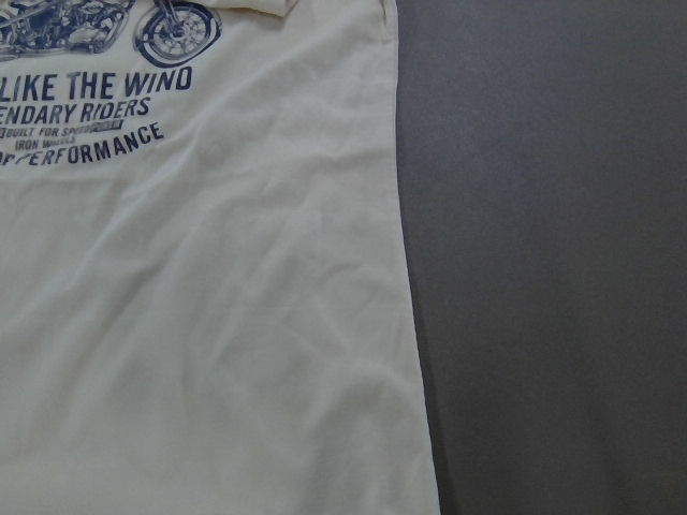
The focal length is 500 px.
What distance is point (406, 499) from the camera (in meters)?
0.198

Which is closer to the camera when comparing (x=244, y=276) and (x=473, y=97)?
(x=244, y=276)

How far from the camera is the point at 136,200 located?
0.253 meters

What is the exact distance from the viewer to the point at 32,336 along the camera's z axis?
0.230m

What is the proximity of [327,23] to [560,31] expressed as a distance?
133 mm

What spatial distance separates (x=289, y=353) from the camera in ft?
0.730

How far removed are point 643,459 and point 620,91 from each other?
0.602ft

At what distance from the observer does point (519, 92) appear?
26.7cm

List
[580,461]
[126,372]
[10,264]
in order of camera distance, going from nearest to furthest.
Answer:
1. [580,461]
2. [126,372]
3. [10,264]

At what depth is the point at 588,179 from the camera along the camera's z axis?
0.247m

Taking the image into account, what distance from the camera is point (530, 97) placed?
0.266 m

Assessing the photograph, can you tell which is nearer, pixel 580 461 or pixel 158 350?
pixel 580 461

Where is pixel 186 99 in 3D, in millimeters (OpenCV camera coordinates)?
(-86, -85, 270)

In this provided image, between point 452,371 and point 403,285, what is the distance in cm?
4.4

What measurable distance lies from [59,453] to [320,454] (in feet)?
0.367

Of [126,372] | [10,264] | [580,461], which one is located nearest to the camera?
[580,461]

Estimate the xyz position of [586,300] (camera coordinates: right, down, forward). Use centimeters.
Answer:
(11.0, 2.0, 22.6)

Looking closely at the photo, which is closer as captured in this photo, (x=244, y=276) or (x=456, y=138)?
(x=244, y=276)

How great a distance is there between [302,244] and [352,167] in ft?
0.161

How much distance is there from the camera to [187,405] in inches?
8.52

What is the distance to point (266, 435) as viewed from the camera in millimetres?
210

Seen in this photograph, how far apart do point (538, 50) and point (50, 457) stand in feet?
1.030

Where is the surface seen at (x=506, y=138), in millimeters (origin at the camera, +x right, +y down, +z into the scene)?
(84, -61, 258)
